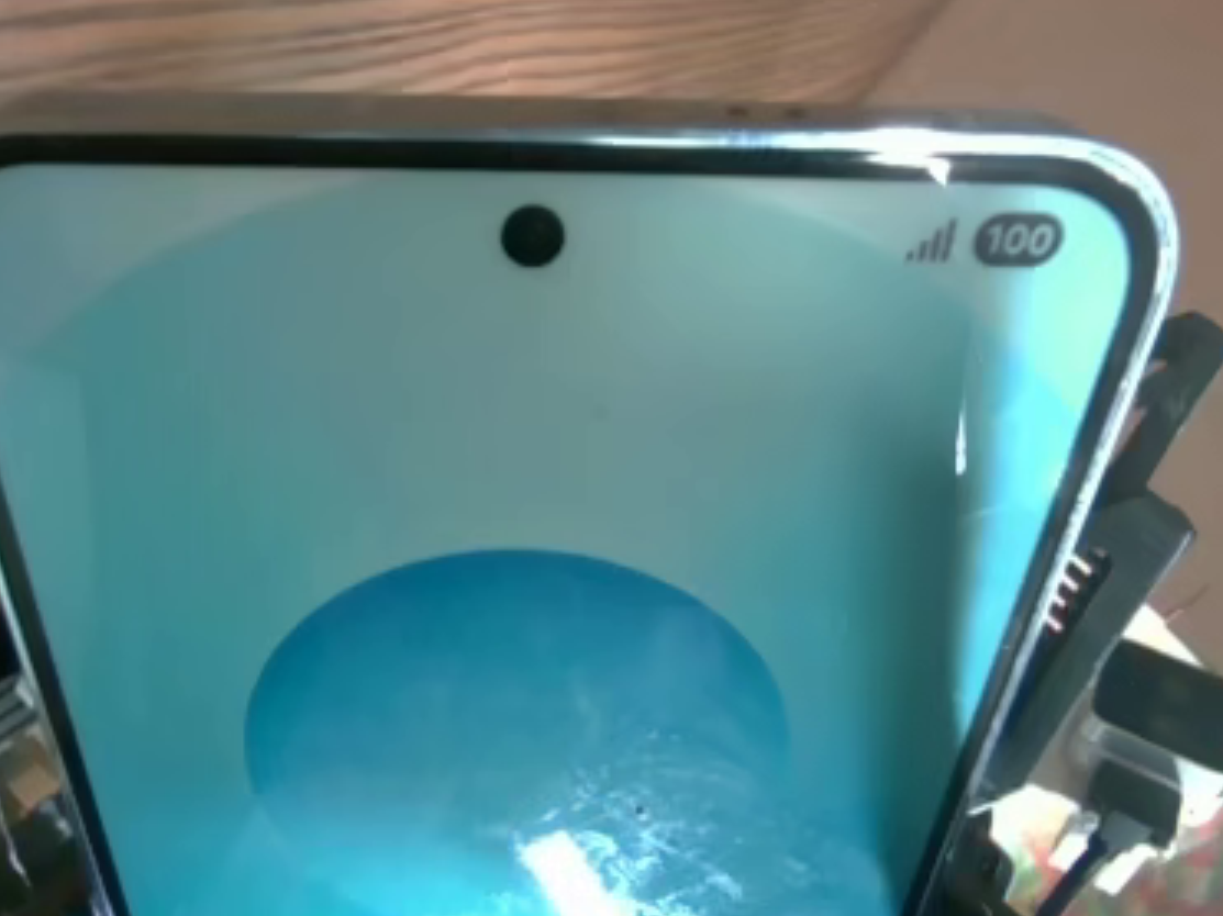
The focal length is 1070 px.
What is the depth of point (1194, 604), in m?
0.775
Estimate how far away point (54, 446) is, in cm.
6.5
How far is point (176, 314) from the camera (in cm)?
6.1
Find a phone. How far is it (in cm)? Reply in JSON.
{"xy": [532, 429], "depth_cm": 6.4}
